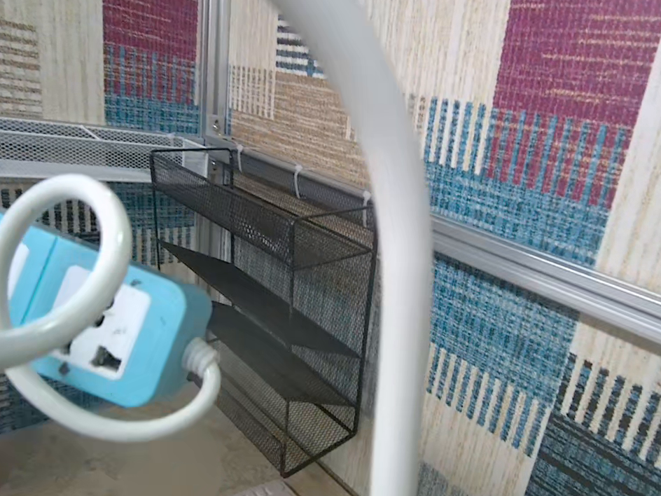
the point at [158, 350]–the point at [454, 481] distance (mm): 463
further back: the point at [158, 350] or the point at [205, 28]: point at [205, 28]
farther from lens, the point at [266, 24] or the point at [454, 481]: point at [266, 24]
range the point at [205, 28] to the point at [266, 24] (mm): 131
estimated 3D distance, the point at [513, 359] to the point at [512, 80] (mm): 255
the point at [513, 359] or the point at [157, 73] nearer camera: point at [513, 359]
